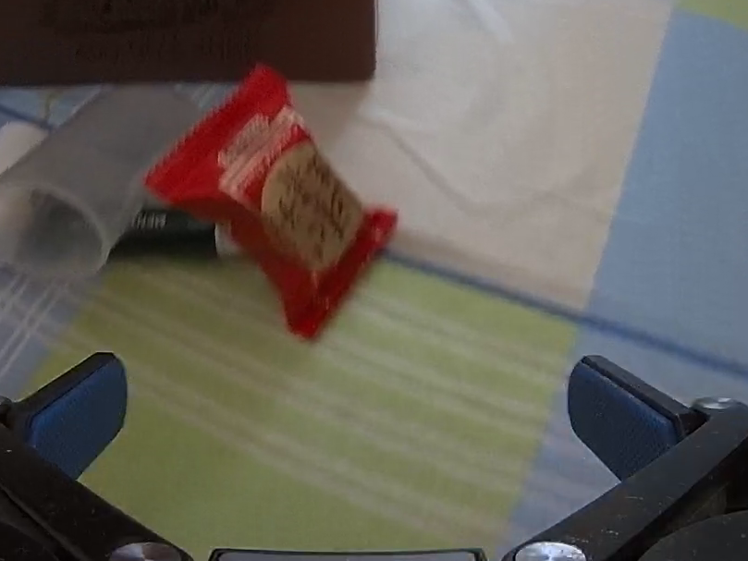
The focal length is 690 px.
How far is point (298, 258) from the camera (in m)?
0.197
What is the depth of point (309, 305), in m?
0.206
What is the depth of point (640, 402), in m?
0.102
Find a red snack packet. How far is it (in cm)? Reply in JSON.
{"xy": [248, 170], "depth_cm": 18.8}
